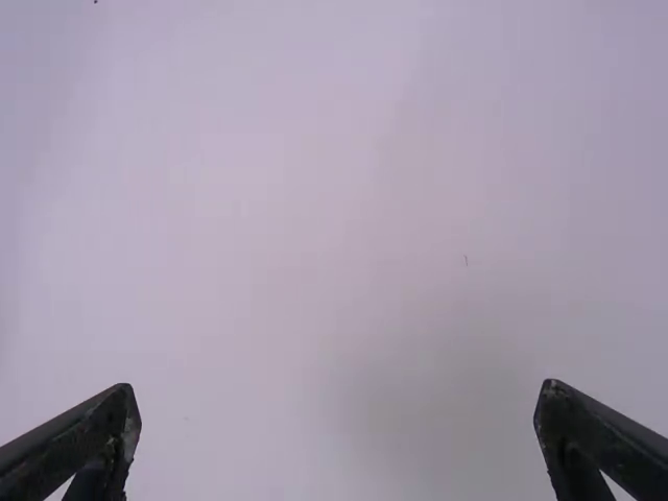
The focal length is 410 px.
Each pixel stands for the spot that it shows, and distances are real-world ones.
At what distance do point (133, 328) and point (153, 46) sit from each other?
0.604ft

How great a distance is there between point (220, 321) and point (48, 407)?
11.7 centimetres

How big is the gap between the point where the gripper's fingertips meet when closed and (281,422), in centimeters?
11.6

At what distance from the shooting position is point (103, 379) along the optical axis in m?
0.227

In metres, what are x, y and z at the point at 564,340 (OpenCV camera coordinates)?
(0.098, 0.037, 0.175)

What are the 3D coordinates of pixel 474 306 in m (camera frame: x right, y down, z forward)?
(0.063, 0.023, 0.187)

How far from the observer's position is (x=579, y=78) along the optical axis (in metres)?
0.196

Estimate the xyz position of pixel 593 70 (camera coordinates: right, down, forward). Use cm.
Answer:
(12.4, -8.9, 19.5)

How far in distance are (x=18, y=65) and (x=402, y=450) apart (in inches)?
14.41

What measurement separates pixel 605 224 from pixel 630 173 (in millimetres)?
26

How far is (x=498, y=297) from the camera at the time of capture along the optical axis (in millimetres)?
185

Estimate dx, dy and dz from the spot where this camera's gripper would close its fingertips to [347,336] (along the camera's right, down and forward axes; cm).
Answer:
(0.5, 0.4, 10.3)

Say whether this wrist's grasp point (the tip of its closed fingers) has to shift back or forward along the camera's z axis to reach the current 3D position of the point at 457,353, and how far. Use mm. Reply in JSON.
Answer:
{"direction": "forward", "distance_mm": 89}

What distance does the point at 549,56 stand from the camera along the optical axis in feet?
0.661

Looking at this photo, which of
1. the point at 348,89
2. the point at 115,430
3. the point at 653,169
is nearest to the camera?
the point at 115,430

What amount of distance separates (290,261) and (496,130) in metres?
0.122

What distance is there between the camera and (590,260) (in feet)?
0.586

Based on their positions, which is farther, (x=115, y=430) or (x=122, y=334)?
(x=122, y=334)

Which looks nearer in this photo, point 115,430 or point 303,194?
point 115,430

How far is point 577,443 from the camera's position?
0.258 ft

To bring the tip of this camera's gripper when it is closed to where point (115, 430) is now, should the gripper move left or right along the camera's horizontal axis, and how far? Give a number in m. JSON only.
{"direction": "left", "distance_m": 0.047}

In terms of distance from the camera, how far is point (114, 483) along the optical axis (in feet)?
0.280

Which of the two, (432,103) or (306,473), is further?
(432,103)

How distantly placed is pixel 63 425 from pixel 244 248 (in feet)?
0.504

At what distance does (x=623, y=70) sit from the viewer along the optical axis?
0.628 ft

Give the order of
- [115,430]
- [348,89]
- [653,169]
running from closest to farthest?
[115,430]
[653,169]
[348,89]

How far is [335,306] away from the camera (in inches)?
7.98
